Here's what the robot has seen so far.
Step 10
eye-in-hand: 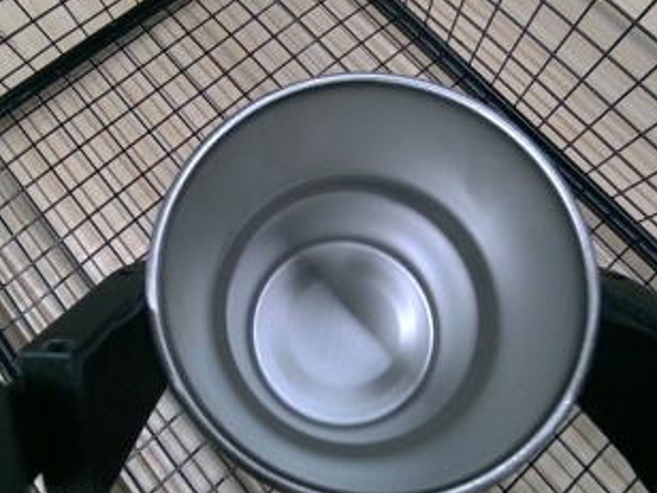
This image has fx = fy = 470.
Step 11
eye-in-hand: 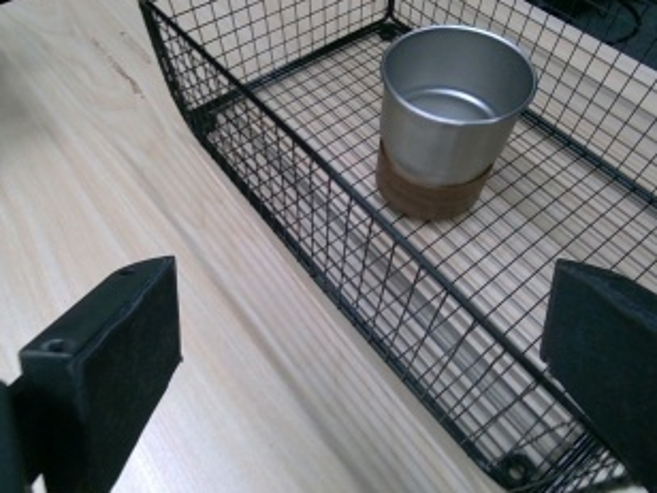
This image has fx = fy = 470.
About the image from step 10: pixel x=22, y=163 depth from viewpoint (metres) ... 0.183
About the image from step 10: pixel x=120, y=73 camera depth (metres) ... 0.195
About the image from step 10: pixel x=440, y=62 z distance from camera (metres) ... 0.198
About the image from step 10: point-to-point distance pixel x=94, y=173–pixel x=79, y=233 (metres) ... 0.025
